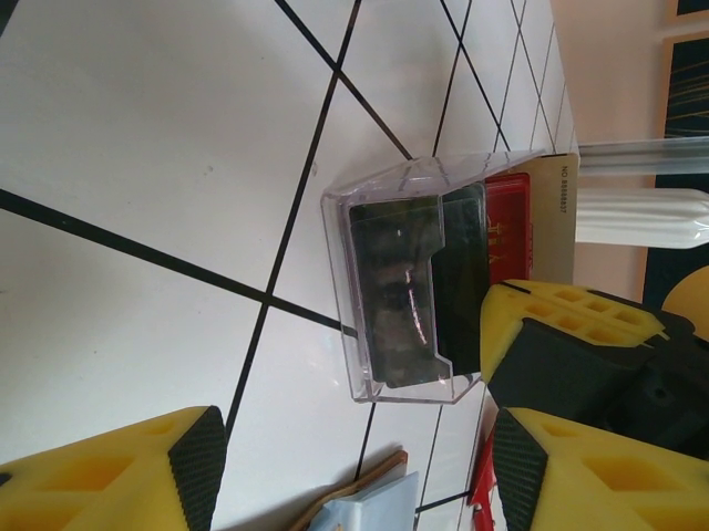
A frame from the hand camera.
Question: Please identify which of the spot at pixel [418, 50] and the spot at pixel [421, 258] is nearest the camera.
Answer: The spot at pixel [421, 258], I think.

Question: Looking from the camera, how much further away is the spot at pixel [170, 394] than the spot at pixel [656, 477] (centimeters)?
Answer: It's 7 cm farther away.

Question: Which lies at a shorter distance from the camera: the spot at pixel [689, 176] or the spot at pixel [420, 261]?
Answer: Should be the spot at pixel [420, 261].

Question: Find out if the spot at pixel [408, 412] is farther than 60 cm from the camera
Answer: no

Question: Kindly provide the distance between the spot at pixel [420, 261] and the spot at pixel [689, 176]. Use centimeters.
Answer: Looks like 72 cm.

